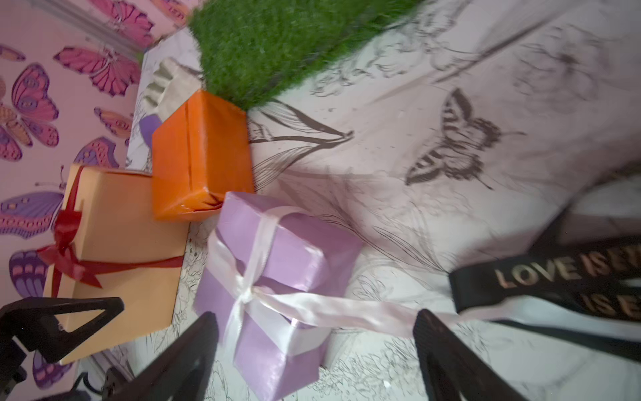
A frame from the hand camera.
(1) I need to know whether the pale ribbon is less than 3cm from the hand's fingertips.
1. No
2. Yes
Solution: 1.
(2) sideways offset the lilac gift box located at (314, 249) vs gripper
Solution: left 0.1cm
(3) How much more forward travel do the fingers need to be level with the lilac gift box?
1. 7.4cm
2. 4.9cm
Solution: 1.
